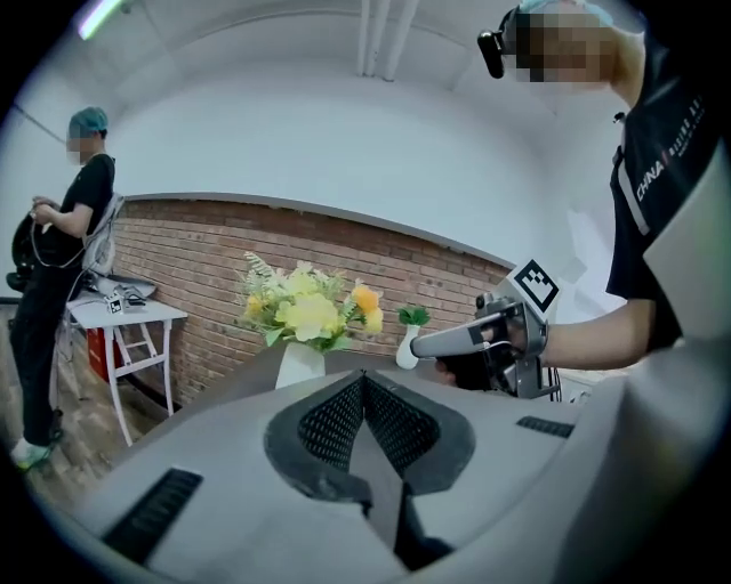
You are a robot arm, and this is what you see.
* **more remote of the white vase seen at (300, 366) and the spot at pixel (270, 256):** The spot at pixel (270, 256)
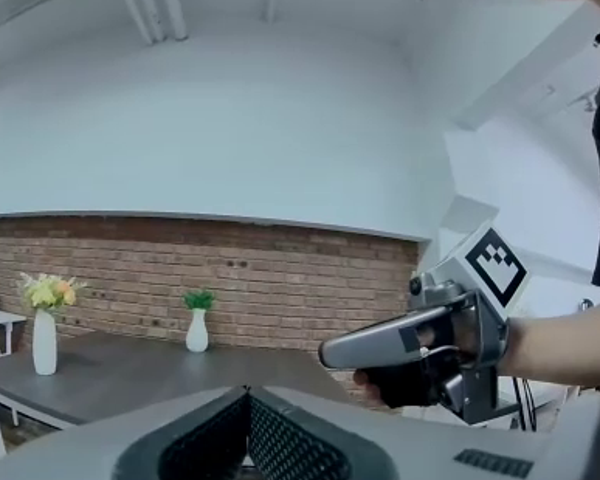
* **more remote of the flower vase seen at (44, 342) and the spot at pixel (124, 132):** The spot at pixel (124, 132)
